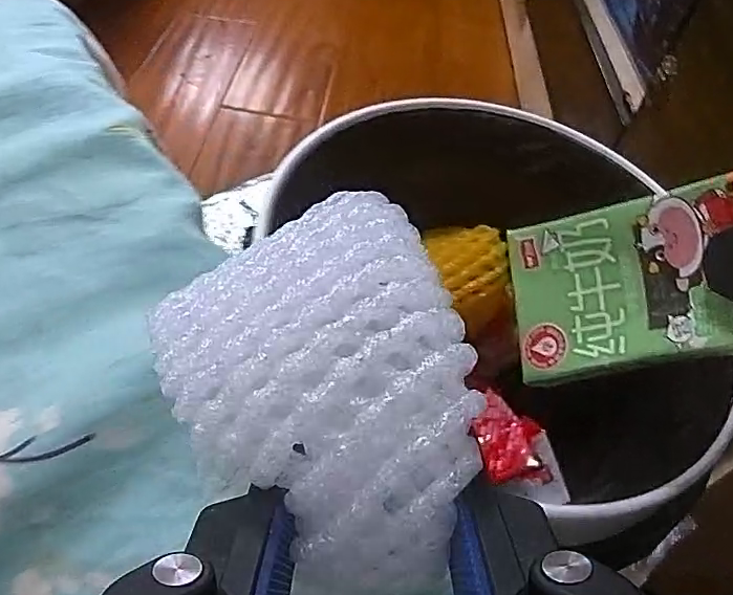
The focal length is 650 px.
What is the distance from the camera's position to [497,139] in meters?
0.256

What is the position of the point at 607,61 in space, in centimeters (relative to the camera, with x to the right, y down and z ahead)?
(29.5, -28.8, 72.1)

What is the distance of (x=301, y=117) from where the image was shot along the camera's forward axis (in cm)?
99.8

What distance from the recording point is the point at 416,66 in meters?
1.152

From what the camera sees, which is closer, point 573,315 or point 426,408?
point 426,408

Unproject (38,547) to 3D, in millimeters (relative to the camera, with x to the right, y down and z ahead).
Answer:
(-73, 56, 124)

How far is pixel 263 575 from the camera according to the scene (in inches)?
3.04

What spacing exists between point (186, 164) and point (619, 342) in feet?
2.679

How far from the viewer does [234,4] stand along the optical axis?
46.94 inches

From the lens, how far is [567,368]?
17.2 cm

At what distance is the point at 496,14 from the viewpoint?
4.490 feet

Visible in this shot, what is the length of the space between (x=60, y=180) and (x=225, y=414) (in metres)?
0.132

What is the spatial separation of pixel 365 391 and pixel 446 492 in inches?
0.78

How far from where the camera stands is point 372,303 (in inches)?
4.21

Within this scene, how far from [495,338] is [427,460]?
0.331 feet

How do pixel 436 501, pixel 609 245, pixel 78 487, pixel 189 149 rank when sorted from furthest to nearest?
pixel 189 149, pixel 609 245, pixel 78 487, pixel 436 501

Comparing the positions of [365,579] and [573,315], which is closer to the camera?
[365,579]

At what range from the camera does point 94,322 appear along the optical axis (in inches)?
6.44

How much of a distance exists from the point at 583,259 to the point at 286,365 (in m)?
0.106

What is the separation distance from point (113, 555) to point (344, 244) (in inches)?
3.34

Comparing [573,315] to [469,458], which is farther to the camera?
[573,315]

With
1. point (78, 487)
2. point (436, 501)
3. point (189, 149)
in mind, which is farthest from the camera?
point (189, 149)

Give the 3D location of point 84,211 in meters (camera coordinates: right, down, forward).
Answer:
(-0.087, -0.026, 0.187)
